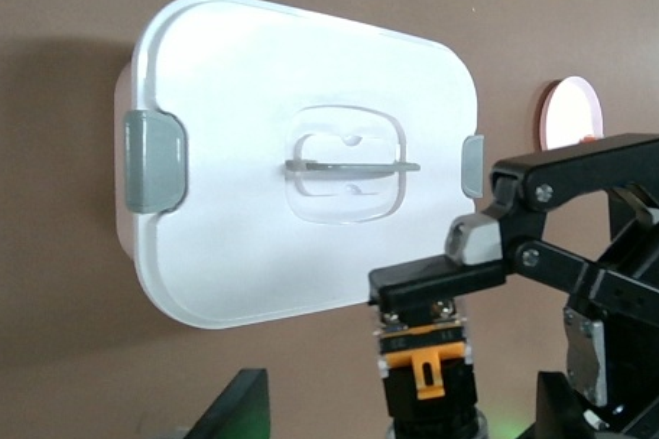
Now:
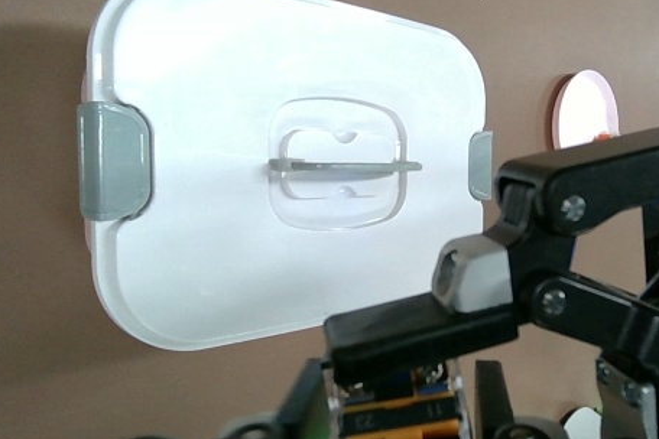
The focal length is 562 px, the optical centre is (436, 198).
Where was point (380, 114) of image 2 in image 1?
[383, 120]
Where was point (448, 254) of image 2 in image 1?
[457, 226]
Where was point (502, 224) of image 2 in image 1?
[494, 205]
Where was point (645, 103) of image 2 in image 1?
[628, 107]
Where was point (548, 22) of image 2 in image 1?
[536, 31]
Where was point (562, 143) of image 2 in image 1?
[549, 145]
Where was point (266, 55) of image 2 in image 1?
[284, 68]
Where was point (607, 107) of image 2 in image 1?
[592, 111]
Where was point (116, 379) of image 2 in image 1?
[142, 359]
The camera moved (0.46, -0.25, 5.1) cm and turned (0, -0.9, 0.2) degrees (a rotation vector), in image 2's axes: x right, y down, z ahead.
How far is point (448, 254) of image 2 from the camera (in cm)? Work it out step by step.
Match in image 1: (457, 226)
Lens distortion: small
Without the rotation = (457, 226) rotated by (0, 0.9, -0.2) degrees = (466, 226)
Disparity in y = 226 − 254 = -28 px
Pixels from centre = 226 − 198 = 28 px
Depth = (focal length × move down − pixels from centre × move ahead) ÷ disparity = (562 × (-0.25) − 28 × 5.1) ÷ (-28) = (-140.5 − 142.8) ÷ (-28) = -283.3 ÷ (-28) = 10.1 cm
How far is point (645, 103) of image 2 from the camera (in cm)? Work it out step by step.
Match in image 1: (628, 107)
Lens distortion: small
Without the rotation = (628, 107) rotated by (0, 0.9, -0.2) degrees = (638, 106)
Disparity in x = 638 − 645 = -7 px, too small to triangulate
Estimated depth ≈ 108.9 cm
